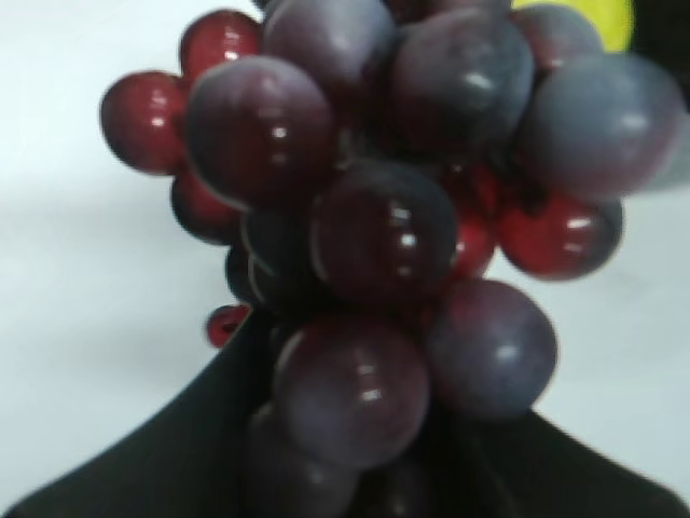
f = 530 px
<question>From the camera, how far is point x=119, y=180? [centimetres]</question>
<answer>23.8 cm.</answer>
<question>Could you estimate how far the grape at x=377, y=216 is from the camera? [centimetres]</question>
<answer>7.2 cm.</answer>
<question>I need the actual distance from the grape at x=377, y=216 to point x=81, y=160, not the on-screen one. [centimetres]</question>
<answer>20.4 cm.</answer>
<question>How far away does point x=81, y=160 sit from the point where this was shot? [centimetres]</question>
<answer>23.3 cm.</answer>
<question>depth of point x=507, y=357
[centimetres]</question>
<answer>7.3 cm.</answer>
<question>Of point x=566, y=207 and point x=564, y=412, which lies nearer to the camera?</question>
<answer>Point x=566, y=207.</answer>
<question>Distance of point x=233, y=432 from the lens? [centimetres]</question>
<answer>7.5 cm.</answer>
